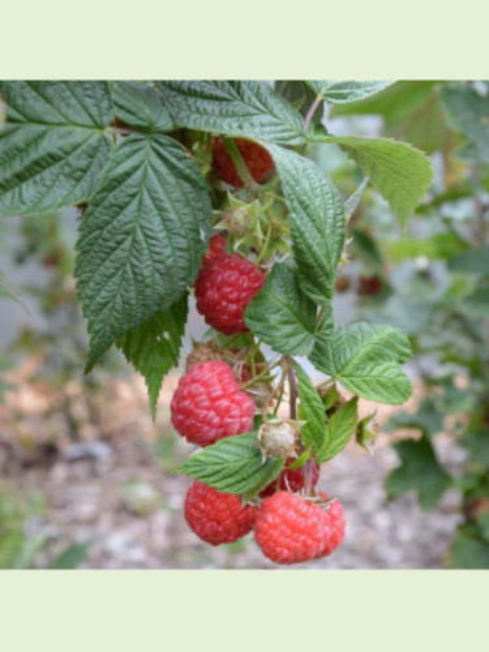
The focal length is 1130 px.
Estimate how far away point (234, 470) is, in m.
0.290
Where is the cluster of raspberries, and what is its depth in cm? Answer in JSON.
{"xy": [234, 415], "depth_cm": 29.9}
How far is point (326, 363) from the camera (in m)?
0.306
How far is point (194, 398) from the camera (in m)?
0.301
